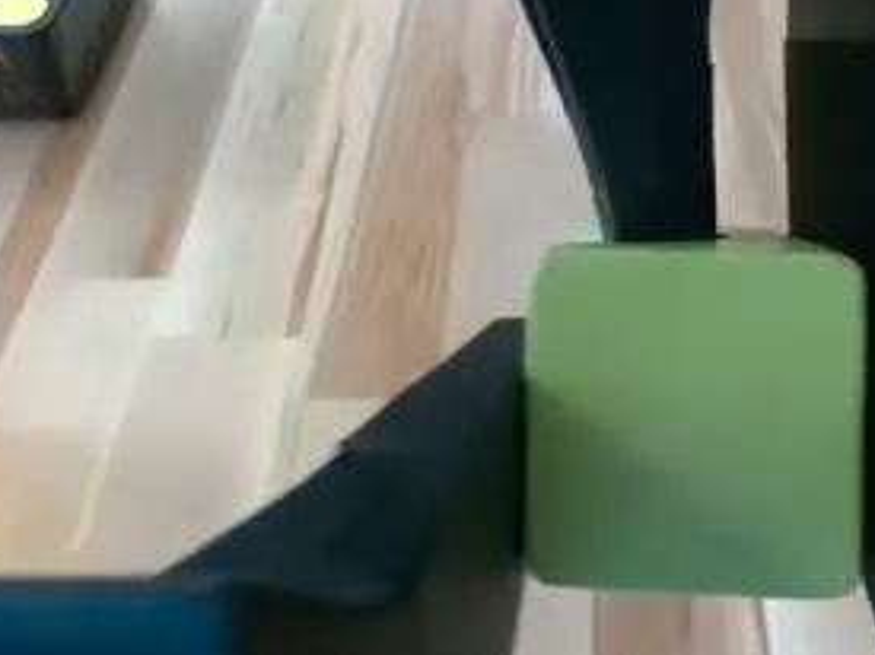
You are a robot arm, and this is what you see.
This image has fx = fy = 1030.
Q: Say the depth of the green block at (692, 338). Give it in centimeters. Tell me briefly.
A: I'd say 9 cm.
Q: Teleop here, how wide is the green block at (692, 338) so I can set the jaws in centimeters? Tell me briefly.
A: Around 3 cm across.
